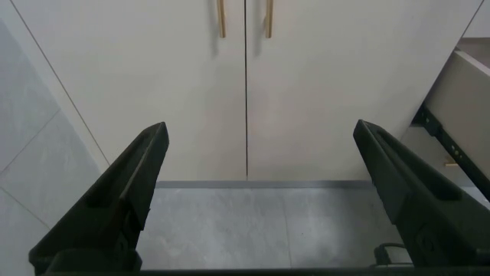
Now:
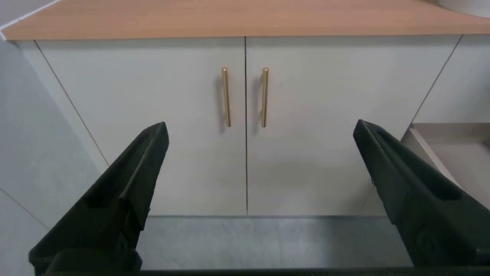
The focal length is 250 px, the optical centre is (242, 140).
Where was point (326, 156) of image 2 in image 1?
[346, 92]
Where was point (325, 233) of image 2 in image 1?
[338, 204]
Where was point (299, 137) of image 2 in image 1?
[314, 61]
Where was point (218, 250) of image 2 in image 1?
[213, 223]
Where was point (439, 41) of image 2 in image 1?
out of view
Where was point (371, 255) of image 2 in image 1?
[394, 229]
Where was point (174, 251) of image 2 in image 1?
[161, 224]
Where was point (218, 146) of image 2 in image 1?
[210, 77]
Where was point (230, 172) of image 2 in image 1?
[225, 117]
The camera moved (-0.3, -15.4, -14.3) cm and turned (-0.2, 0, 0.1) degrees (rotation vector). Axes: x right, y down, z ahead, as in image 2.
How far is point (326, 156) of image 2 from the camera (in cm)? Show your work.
In image 1: (346, 92)
Lens distortion: small
With the camera's turn undone = (346, 92) rotated by (0.2, 0, -0.1) degrees = (346, 91)
Parallax in y = 91 - 156 = -65 px
Pixels from centre = 91 - 140 = -49 px
Depth = (focal length * move down - pixels from centre * move ahead) / parallax = (250 * (-15.4) - (-49) * (-14.3)) / (-65) = (-3850 - 700.7) / (-65) = -4550.7 / (-65) = 70.0 cm
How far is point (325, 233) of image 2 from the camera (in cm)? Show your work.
In image 1: (338, 204)
Lens distortion: small
With the camera's turn undone = (338, 204) rotated by (0.2, 0, -0.1) degrees = (338, 203)
Parallax in y = 203 - 233 = -30 px
Pixels from centre = 203 - 140 = 63 px
Depth = (focal length * move down - pixels from centre * move ahead) / parallax = (250 * (-15.4) - 63 * (-14.3)) / (-30) = (-3850 - (-900.9)) / (-30) = -2949.1 / (-30) = 98.3 cm
